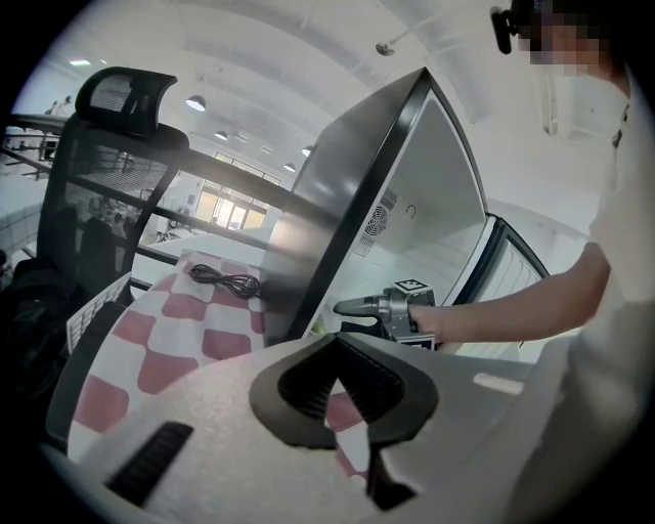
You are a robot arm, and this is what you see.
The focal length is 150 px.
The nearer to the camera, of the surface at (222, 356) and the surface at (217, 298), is the surface at (222, 356).
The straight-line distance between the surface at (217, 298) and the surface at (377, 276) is 47.8 cm.
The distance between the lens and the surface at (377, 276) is 52.5 cm.
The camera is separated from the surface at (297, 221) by 26.4 cm.
